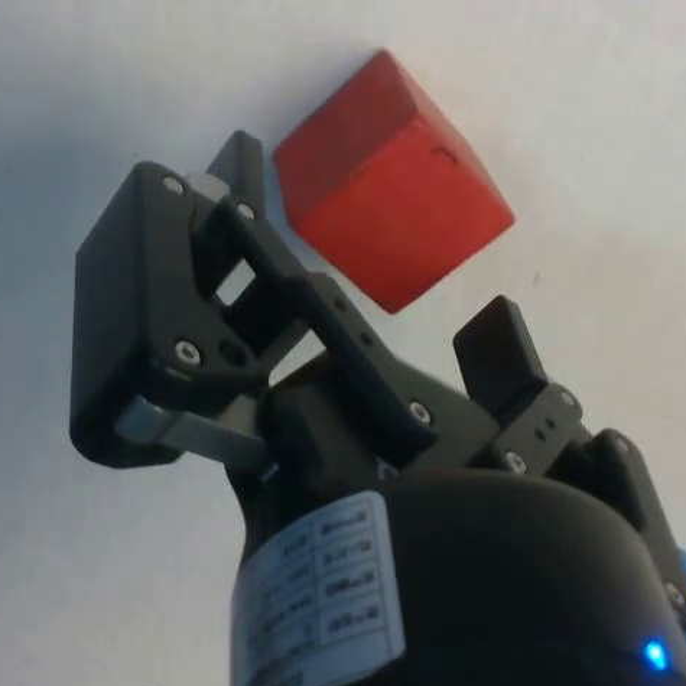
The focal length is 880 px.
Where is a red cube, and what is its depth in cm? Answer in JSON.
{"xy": [392, 181], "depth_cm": 24.8}
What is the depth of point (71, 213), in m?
0.301
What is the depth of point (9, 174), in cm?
29.0
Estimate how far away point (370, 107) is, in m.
0.260
